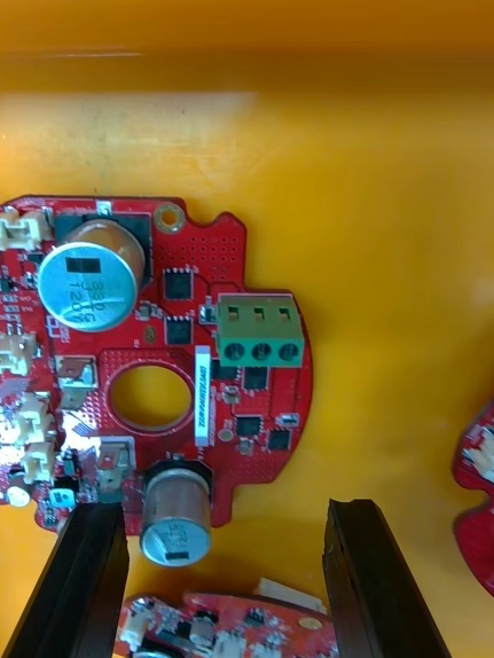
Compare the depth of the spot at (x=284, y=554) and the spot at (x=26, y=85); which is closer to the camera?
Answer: Of the two, the spot at (x=284, y=554) and the spot at (x=26, y=85), the one nearest the camera is the spot at (x=26, y=85).
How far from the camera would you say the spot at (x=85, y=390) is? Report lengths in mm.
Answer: The distance from the camera to the spot at (x=85, y=390) is 97 millimeters.
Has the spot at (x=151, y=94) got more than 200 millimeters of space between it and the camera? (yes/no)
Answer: no
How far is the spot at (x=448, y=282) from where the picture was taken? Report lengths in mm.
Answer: The estimated depth of the spot at (x=448, y=282) from the camera is 93 millimeters.
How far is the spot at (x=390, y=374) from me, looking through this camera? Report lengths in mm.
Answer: Measured from the camera, the spot at (x=390, y=374) is 103 millimeters away.
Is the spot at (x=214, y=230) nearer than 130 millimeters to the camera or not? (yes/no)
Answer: yes
